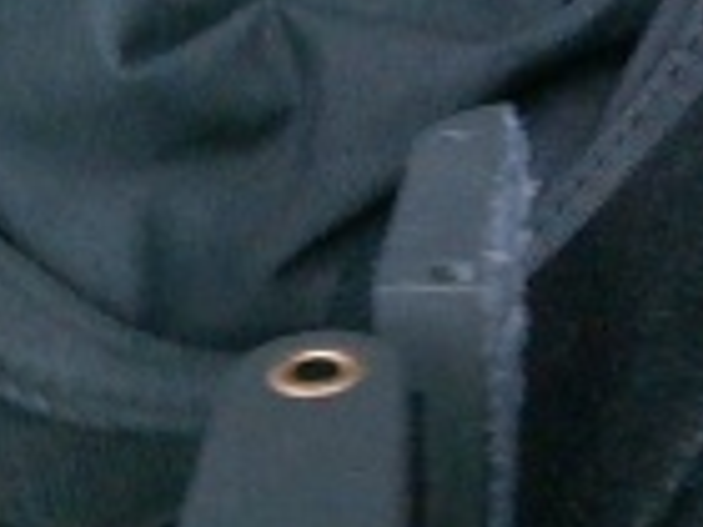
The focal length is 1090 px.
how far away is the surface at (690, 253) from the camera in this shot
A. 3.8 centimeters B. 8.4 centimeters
B.
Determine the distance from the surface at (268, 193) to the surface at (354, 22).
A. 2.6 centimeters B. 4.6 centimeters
A.
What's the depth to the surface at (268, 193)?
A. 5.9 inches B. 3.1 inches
A.
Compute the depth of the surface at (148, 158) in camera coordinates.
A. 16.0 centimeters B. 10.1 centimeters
A.
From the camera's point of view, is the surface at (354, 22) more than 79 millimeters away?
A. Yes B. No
A.
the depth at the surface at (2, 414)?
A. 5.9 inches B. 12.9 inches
A.
